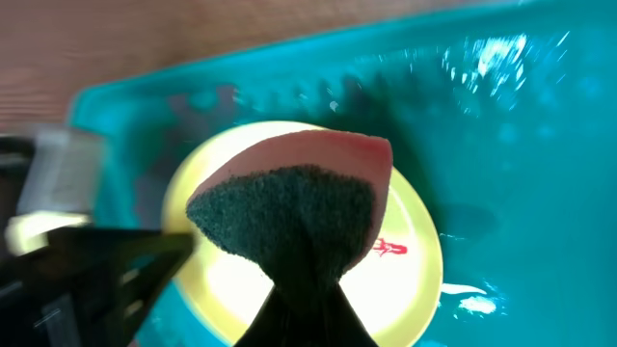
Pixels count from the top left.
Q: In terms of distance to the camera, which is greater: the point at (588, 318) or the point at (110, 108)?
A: point at (110, 108)
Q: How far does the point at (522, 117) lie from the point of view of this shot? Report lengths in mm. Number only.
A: 161
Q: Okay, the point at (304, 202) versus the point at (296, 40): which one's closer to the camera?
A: point at (304, 202)
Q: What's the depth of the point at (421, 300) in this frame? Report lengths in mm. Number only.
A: 199
